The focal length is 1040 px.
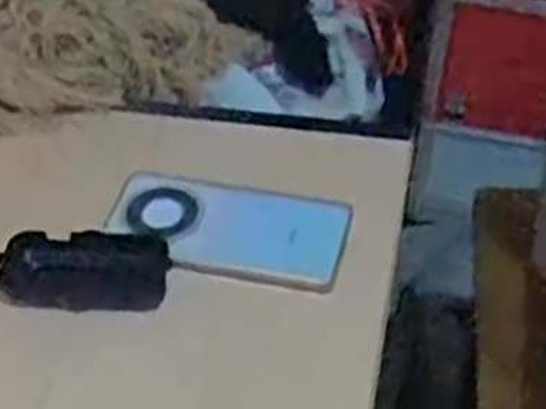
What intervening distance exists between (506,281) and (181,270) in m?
0.325

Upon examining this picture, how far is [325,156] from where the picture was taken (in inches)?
30.10

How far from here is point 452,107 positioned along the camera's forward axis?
133.4cm

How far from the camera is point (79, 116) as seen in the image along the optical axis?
0.800 meters

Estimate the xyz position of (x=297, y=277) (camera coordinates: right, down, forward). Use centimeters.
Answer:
(1.6, 4.7, 67.8)

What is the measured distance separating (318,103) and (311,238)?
0.423m

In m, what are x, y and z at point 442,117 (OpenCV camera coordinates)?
(0.217, -0.111, 1.345)

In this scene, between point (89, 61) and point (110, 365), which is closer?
point (110, 365)

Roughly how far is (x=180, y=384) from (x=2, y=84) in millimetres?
300

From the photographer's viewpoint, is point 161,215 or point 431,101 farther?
point 431,101

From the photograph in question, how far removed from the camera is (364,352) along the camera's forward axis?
0.641 meters

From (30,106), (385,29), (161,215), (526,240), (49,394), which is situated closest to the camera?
(49,394)

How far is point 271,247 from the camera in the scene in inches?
27.30

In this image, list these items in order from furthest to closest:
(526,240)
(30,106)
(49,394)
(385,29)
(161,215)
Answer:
1. (385,29)
2. (526,240)
3. (30,106)
4. (161,215)
5. (49,394)

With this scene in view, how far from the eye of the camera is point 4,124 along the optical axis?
0.799m

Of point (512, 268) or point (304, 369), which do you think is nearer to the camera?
point (304, 369)

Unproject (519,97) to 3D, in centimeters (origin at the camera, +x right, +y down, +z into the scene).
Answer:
(30.5, -13.2, 130.5)

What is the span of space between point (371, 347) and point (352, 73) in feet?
1.747

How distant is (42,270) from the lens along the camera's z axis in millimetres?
672

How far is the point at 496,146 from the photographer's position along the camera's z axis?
4.434 feet

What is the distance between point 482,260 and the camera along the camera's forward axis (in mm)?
903

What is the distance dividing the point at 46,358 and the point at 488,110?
0.829 metres

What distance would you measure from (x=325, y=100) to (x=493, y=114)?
0.294 m
